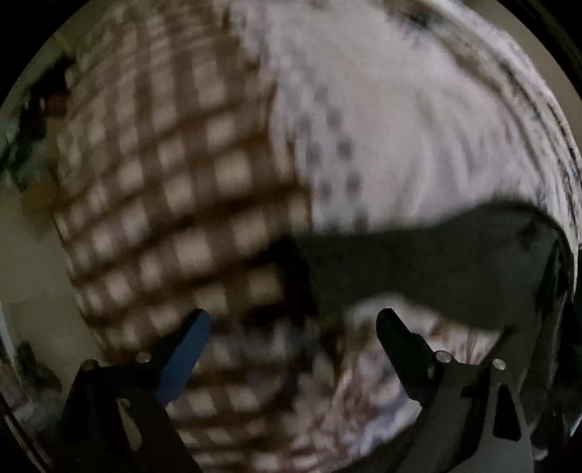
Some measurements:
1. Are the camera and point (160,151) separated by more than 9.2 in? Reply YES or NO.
NO
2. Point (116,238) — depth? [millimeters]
Maybe 118 mm.
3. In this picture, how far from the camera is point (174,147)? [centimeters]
The camera is 12.3 cm from point (174,147).
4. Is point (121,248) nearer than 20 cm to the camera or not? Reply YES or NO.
YES
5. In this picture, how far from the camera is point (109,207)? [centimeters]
Looks like 11.7 cm.
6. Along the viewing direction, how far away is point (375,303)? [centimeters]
Maybe 14.4 cm.
